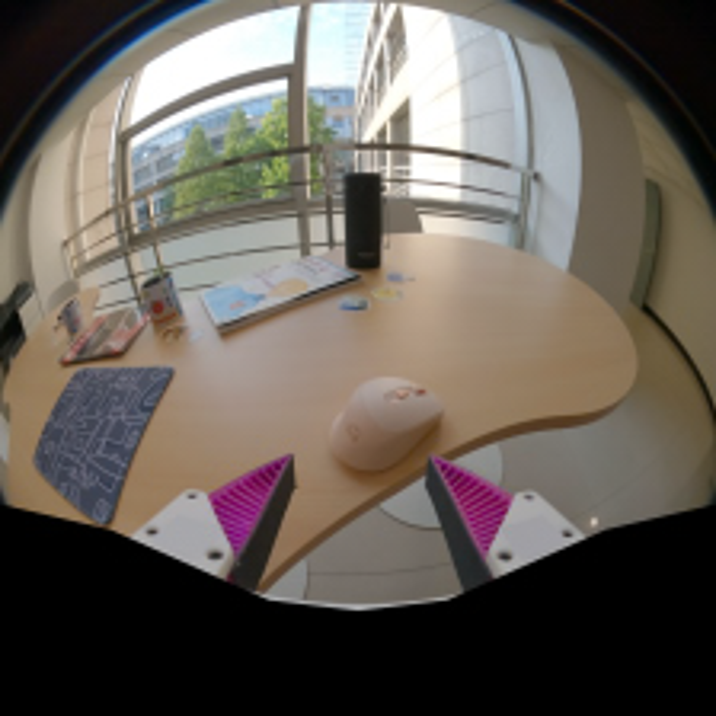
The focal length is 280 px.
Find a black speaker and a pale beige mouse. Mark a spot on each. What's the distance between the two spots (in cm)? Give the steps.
Black speaker: at (362, 193), depth ≈ 49.6 cm
Pale beige mouse: at (385, 420), depth ≈ 22.0 cm
Offset across the image ≈ 38.1 cm
Depth offset = 49.6 - 22.0 = 27.6 cm
Total distance = √(offset across the image² + depth offset²) = √(38.1² + 27.6²) = 47.0 cm
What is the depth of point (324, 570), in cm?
71.9
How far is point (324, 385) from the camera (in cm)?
31.1
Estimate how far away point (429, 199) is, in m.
1.61
